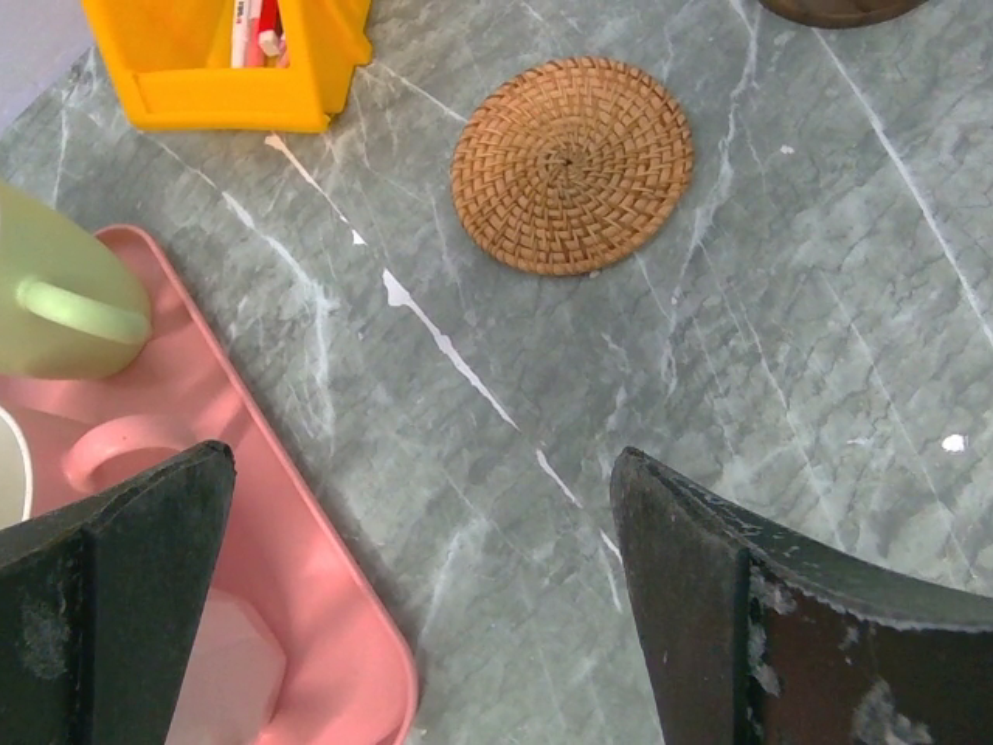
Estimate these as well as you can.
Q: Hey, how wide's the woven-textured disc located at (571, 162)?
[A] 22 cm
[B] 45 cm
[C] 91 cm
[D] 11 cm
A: D
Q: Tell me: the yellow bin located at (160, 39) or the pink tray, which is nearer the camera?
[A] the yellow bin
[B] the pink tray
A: B
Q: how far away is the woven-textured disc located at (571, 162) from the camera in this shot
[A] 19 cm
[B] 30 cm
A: B
